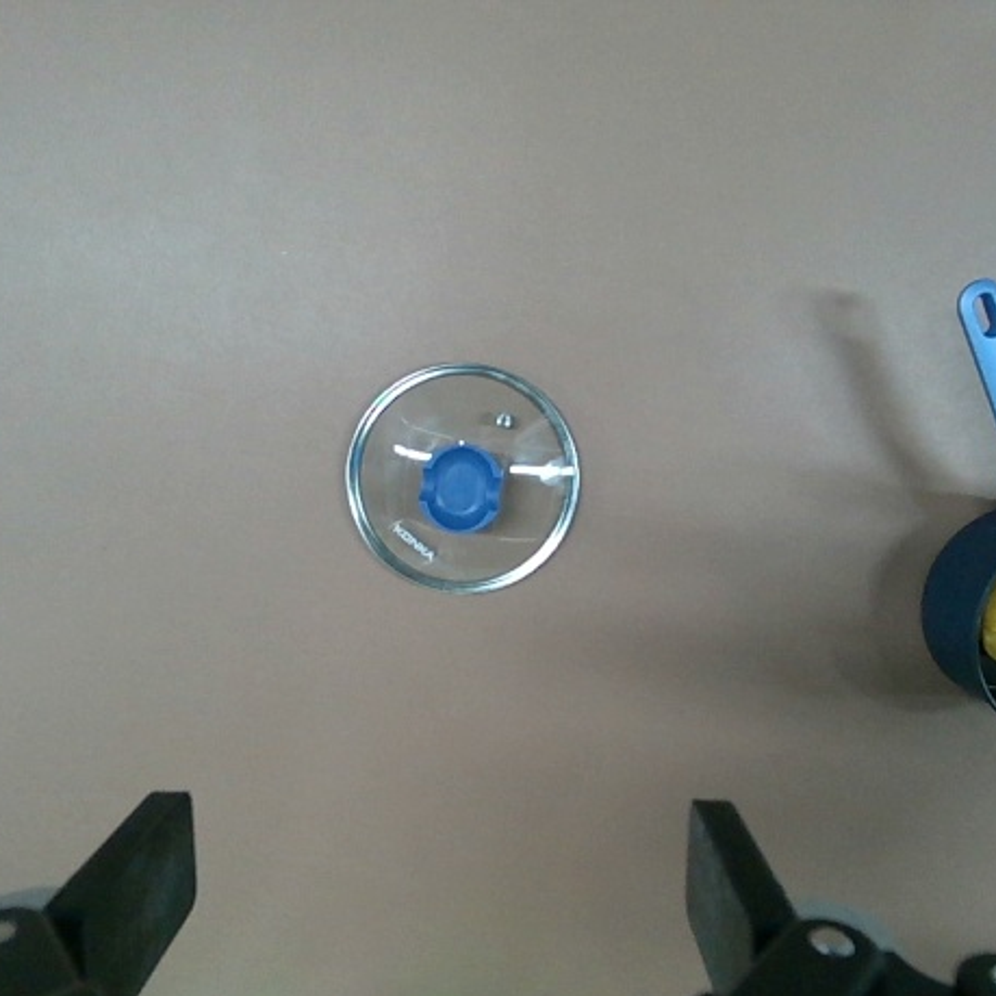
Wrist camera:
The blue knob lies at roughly 57.8 cm from the camera.
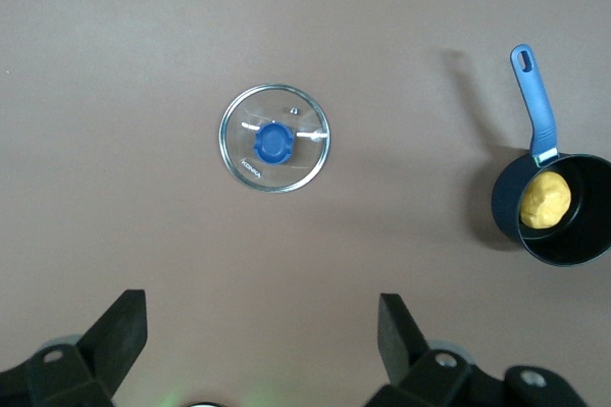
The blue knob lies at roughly 57.2 cm from the camera.
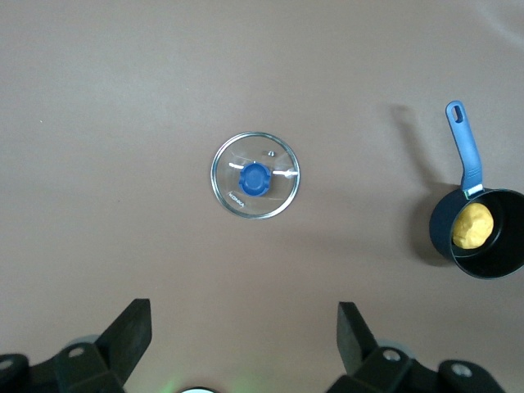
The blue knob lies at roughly 57.2 cm from the camera.
